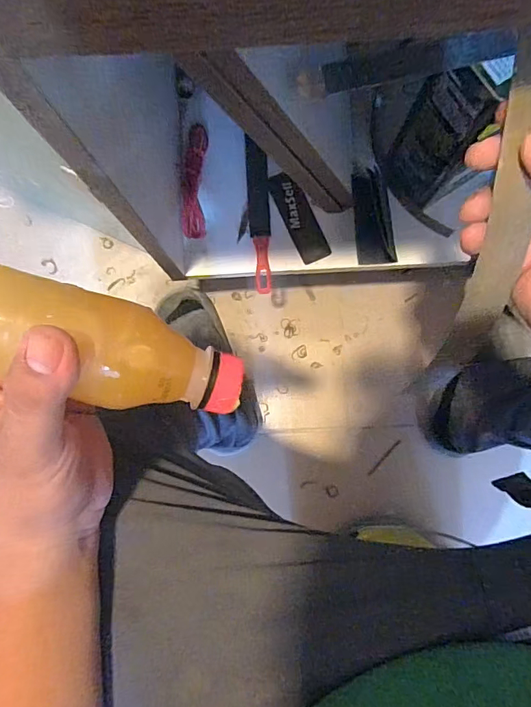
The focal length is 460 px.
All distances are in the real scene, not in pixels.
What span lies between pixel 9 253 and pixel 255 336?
47.7 centimetres

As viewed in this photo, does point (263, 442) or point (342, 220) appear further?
point (263, 442)

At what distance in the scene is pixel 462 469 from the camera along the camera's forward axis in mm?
725

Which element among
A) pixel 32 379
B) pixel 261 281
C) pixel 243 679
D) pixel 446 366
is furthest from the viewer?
pixel 446 366

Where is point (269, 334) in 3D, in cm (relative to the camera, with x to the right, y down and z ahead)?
(0.7, -3.3, 79.0)

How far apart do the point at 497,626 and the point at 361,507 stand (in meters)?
0.479

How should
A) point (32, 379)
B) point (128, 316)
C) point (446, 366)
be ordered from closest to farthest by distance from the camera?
1. point (32, 379)
2. point (128, 316)
3. point (446, 366)

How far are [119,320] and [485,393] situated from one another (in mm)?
572

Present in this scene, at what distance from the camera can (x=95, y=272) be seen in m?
0.818

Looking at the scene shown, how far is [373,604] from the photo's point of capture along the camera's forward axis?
0.930ft

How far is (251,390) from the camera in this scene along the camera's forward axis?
2.556 feet

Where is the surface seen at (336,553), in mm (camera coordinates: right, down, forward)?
(46, 130, 297)

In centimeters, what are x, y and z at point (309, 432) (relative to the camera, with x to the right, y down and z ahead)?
(7.4, 13.4, 77.0)

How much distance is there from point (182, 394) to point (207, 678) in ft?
0.584

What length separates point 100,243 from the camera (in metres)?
0.830

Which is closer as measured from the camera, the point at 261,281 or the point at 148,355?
the point at 148,355

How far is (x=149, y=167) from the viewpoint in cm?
57.1

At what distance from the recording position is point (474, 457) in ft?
2.369

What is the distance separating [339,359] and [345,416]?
9.8 centimetres

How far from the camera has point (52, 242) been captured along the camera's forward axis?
83.7cm

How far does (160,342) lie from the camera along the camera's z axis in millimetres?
205

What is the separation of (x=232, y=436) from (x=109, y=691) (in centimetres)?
39.5

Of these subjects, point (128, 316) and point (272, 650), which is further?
point (272, 650)
